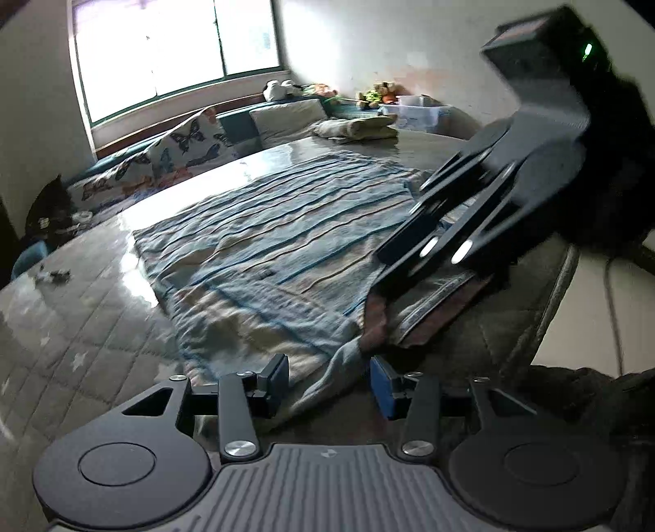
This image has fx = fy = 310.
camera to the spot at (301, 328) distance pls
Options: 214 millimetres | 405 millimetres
214 millimetres
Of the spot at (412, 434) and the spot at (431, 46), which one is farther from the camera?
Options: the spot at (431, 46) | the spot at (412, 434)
the spot at (431, 46)
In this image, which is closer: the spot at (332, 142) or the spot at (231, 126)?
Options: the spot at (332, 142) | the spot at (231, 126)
the spot at (332, 142)
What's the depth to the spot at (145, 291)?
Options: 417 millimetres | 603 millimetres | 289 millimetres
289 millimetres
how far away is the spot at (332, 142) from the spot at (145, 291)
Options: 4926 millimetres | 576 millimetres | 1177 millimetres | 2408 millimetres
576 millimetres
